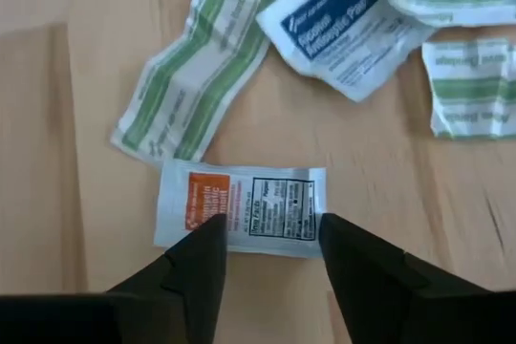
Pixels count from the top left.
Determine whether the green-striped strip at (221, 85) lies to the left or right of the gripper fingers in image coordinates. left
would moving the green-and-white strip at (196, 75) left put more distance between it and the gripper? yes
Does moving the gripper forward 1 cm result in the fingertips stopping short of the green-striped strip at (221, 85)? yes
